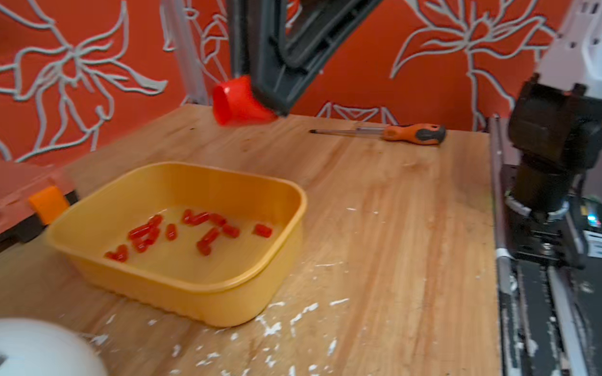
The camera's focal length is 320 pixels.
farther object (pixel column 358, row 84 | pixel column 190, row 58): pixel column 190, row 58
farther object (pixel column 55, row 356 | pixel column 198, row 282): pixel column 198, row 282
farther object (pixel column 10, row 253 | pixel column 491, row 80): pixel column 491, row 80
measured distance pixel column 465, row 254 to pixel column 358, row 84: 50 cm
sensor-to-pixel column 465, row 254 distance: 34 cm
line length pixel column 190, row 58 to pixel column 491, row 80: 72 cm
